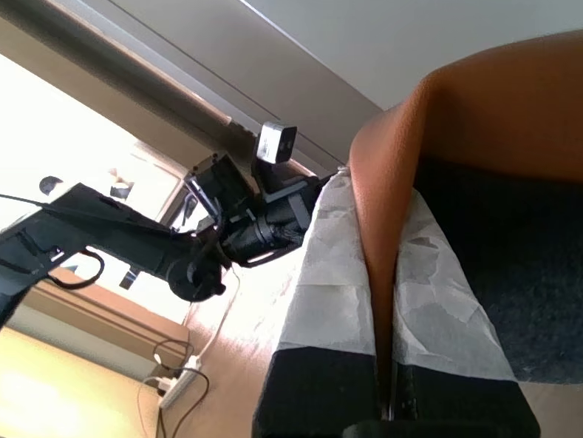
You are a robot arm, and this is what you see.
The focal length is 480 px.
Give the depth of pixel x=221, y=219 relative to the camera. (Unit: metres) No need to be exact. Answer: That's 0.54m.
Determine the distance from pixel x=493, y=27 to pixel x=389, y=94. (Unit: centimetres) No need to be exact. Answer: approx 15cm
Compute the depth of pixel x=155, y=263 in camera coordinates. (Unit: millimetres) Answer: About 554mm.
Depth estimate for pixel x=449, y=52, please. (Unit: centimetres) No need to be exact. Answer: The camera is 57cm from pixel x=449, y=52.
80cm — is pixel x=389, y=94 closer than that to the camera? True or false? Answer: True
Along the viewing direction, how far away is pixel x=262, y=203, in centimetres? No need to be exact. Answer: I'd say 55cm.
